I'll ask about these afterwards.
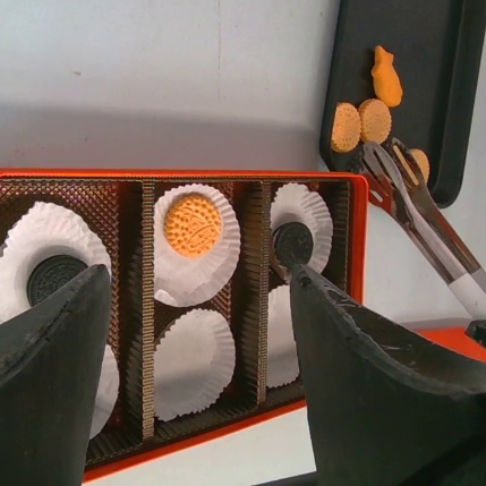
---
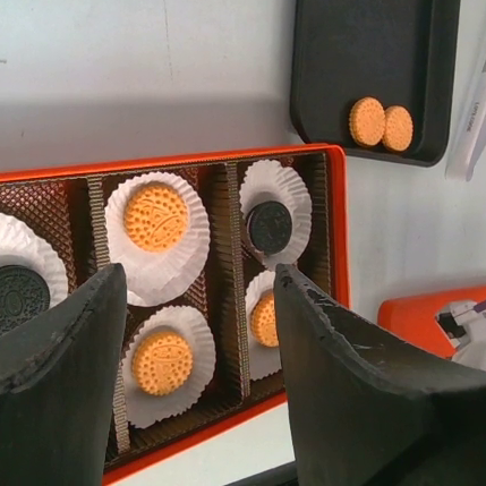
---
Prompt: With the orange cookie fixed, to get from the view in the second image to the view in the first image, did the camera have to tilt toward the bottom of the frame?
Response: yes

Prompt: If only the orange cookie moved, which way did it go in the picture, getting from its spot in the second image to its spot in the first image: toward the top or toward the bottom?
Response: toward the top

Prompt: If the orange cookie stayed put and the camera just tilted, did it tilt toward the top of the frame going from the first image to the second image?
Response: yes

